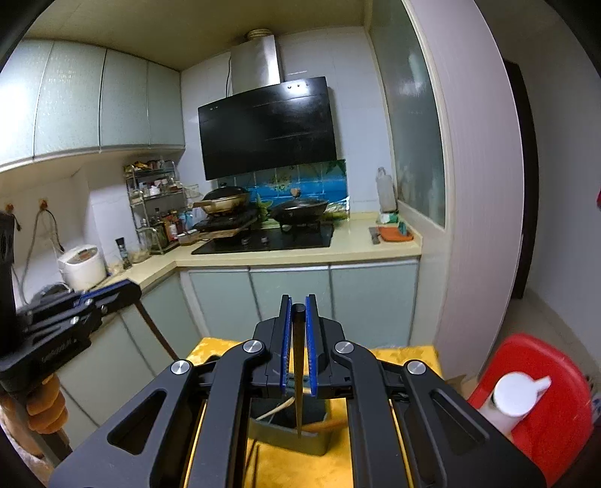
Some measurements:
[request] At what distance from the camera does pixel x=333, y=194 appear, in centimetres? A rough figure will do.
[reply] 140 cm
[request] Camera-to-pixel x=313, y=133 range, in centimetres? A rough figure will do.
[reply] 118 cm
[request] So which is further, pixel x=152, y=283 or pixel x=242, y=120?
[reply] pixel x=242, y=120
